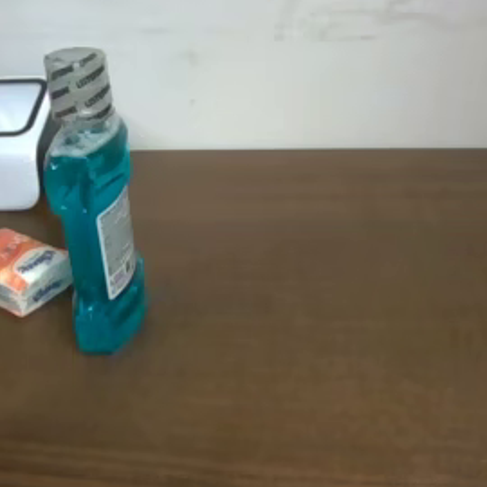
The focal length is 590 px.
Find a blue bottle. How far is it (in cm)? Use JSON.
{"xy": [91, 206], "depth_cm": 30.7}
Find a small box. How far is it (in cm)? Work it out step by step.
Position in the image: (17, 273)
Edges: (4, 309), (32, 236)
Size in pixels = sqrt((32 - 4)^2 + (309 - 236)^2) = 78 px
Physical size ≈ 5.6 cm
Distance = focal length * physical size / size in pixels = 590 * 5.6 / 78 = 42.4 cm
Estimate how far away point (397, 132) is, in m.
0.61
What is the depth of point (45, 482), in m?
0.28
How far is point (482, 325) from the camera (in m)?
0.37
